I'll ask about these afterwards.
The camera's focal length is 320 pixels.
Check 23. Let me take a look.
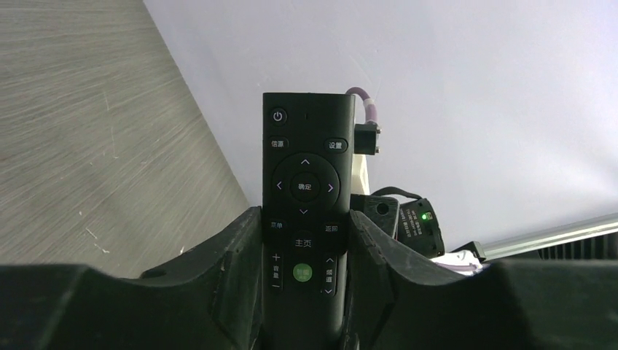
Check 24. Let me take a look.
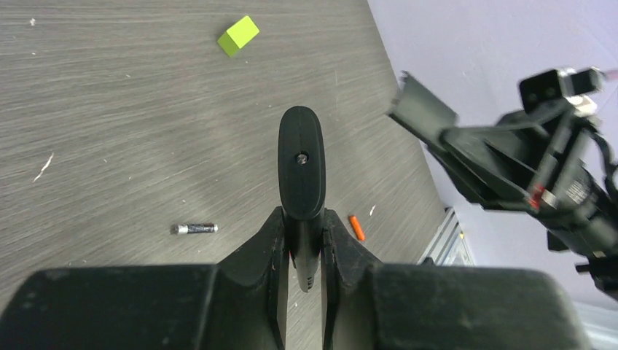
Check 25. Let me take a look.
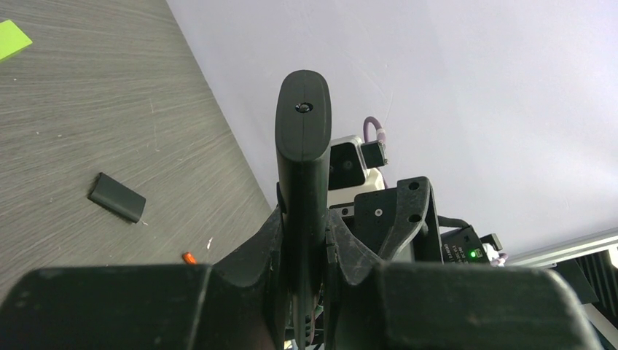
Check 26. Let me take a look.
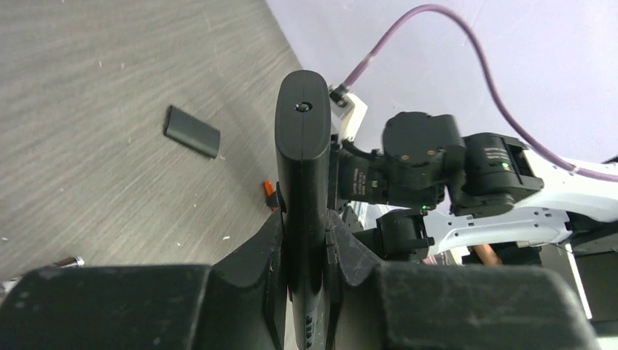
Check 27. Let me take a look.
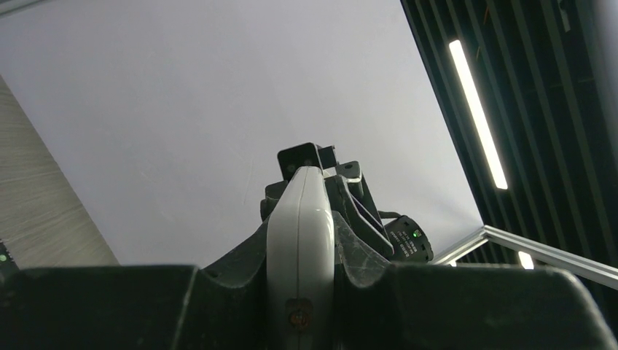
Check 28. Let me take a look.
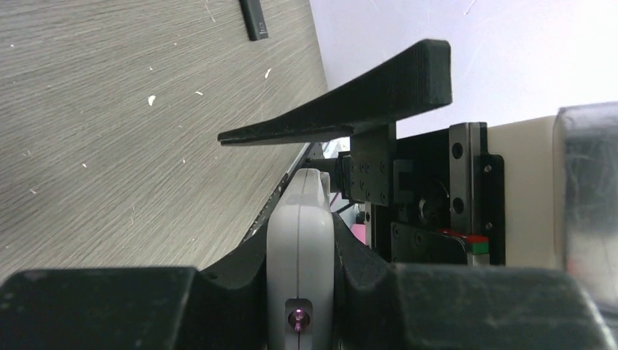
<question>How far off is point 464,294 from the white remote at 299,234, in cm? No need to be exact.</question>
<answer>Around 5 cm.</answer>
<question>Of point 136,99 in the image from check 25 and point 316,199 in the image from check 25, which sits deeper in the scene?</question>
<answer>Point 136,99 in the image from check 25.</answer>
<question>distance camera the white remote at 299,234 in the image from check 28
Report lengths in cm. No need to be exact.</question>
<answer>It's 8 cm away.</answer>
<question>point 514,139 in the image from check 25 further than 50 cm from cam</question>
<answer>yes</answer>
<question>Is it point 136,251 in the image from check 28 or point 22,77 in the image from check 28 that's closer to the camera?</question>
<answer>Point 22,77 in the image from check 28, it seems.</answer>
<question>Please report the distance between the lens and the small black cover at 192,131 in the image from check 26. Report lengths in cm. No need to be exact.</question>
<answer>34 cm from the camera.</answer>
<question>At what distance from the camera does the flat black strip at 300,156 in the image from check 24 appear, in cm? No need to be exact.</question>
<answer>10 cm.</answer>
